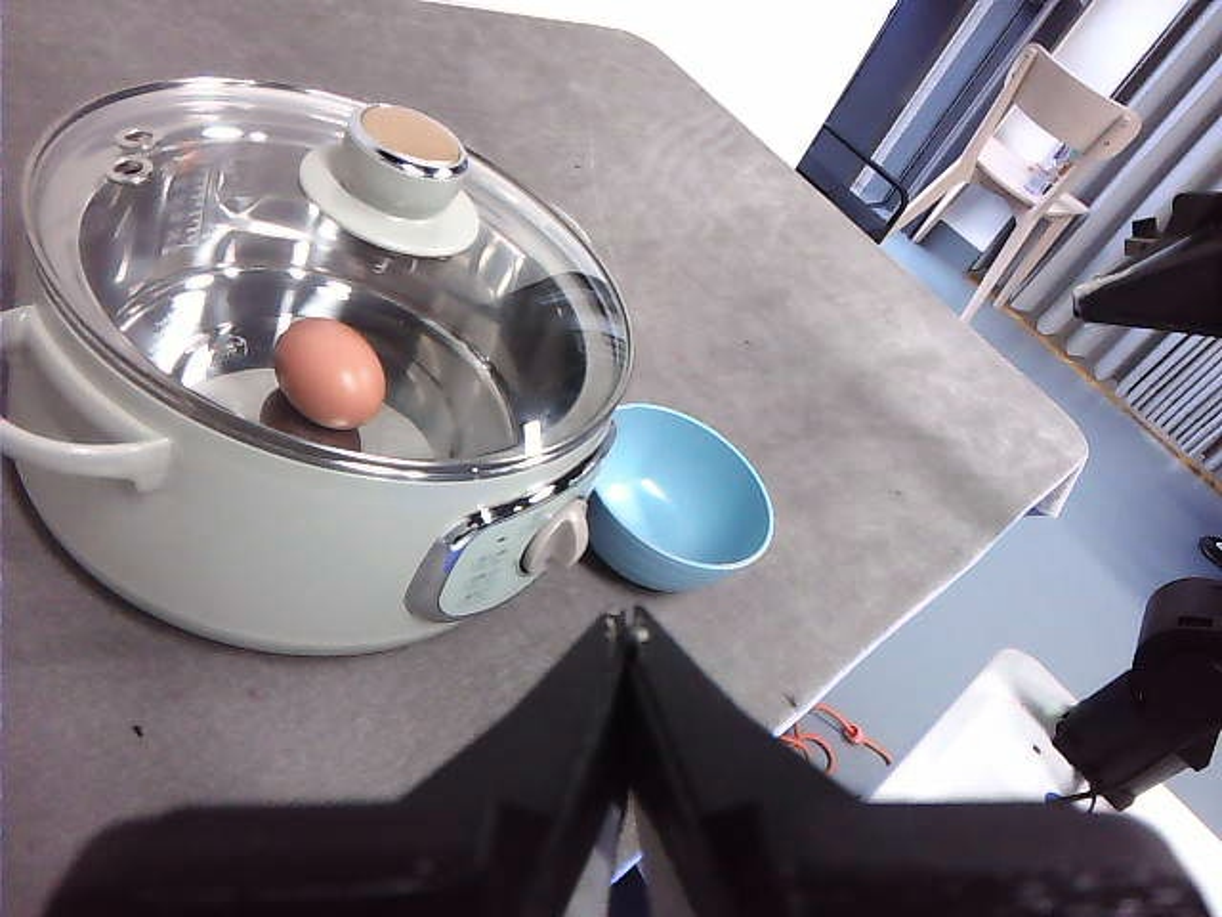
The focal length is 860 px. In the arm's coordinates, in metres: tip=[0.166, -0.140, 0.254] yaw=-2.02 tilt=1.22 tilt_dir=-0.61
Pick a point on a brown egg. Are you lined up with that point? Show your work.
Brown egg: at (329, 373)
Going straight down, the gripper lands: below the picture
Gap right in the picture ~ -0.070 m
Gap up in the picture ~ 0.228 m
Picture right, in the arm's axes = (cos(yaw), sin(yaw)) = (cos(-2.02), sin(-2.02)) = (-0.434, -0.901)
Picture up, in the arm's axes = (-sin(yaw), cos(yaw)) = (0.901, -0.434)
Move = gap right * picture right + gap up * picture up = -0.070 * (-0.434, -0.901) + 0.228 * (0.901, -0.434) = (0.236, -0.036) m
New position = tip + move = (0.166, -0.140) + (0.236, -0.036) = (0.402, -0.176) m
Length of the move = sqrt(0.236**2 + (-0.036)**2) = 0.239 m
Lined up (within 0.02 m)? 0.239 >= 0.02, so no
